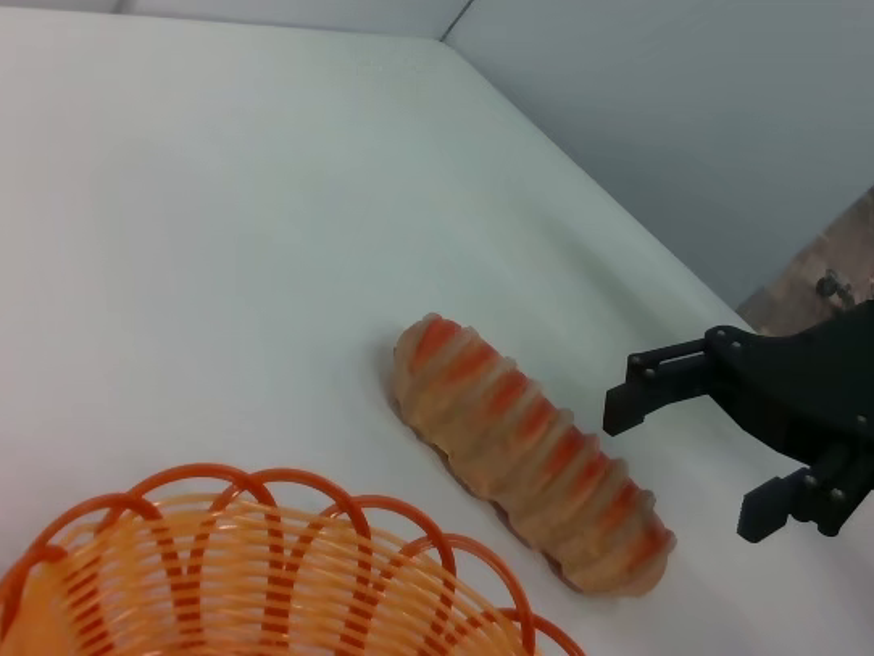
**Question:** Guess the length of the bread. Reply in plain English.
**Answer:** 13.3 centimetres or so.

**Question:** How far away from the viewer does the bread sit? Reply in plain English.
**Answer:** It's about 37.3 centimetres away.

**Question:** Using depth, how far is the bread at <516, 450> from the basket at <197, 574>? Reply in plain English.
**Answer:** Around 15.7 centimetres.

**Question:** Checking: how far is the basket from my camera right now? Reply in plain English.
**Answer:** The basket sits about 24.6 centimetres away.

